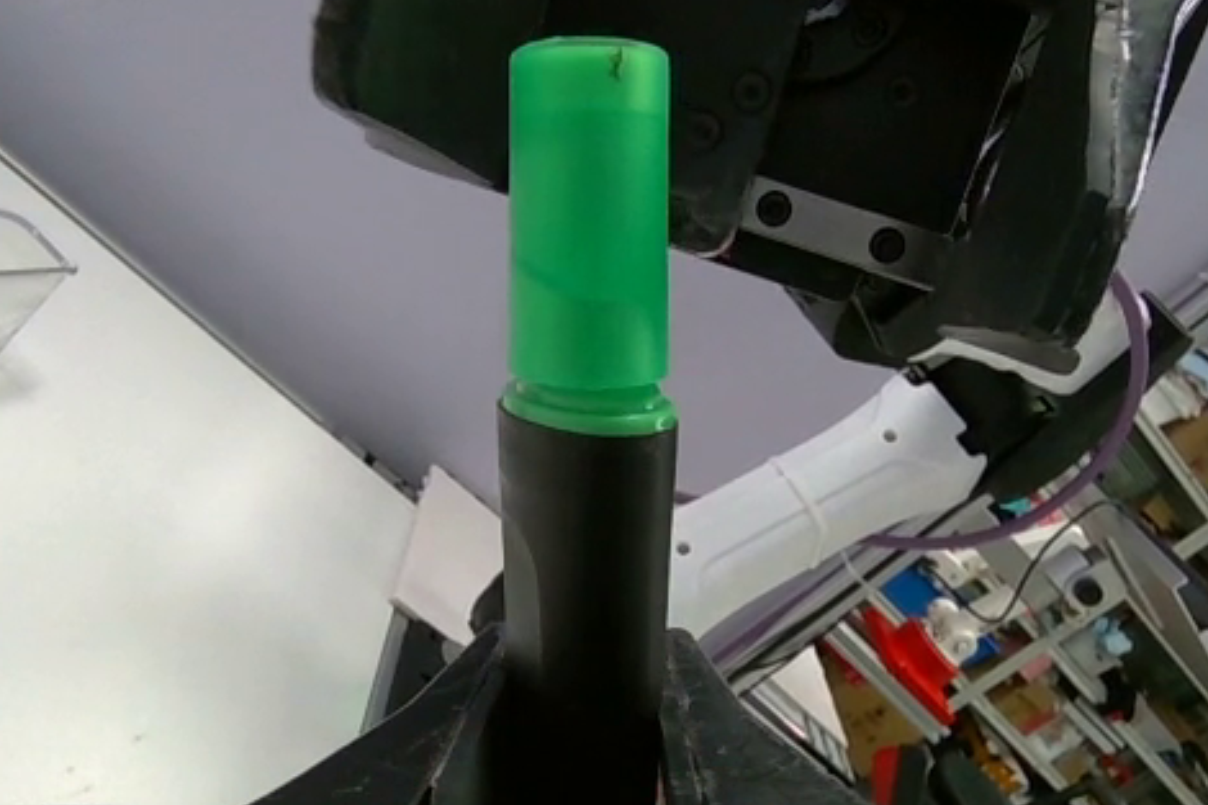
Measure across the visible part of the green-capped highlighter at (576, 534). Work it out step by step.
Actual size ≈ 1.7 cm
Endpoints: (505, 534), (669, 534)
Size in the image = 669 − 505 = 164 px
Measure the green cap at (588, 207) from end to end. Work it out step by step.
Actual size ≈ 3.5 cm
Endpoints: (588, 39), (588, 430)
Size in the image = 430 − 39 = 391 px
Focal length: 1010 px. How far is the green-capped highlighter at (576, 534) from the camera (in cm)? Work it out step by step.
Depth = focal length × actual size / size in the image = 1010 × 1.7 / 164 = 10.5 cm
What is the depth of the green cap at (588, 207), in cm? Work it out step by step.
Depth = focal length × actual size / size in the image = 1010 × 3.5 / 391 = 9.0 cm
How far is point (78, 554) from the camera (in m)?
0.445
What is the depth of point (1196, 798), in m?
4.201
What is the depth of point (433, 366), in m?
0.736
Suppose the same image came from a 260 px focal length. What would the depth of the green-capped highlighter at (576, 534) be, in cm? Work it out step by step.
Depth = focal length × actual size / size in the image = 260 × 1.7 / 164 = 2.7 cm
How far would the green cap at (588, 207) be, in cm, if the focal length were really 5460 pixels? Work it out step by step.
Depth = focal length × actual size / size in the image = 5460 × 3.5 / 391 = 48.9 cm
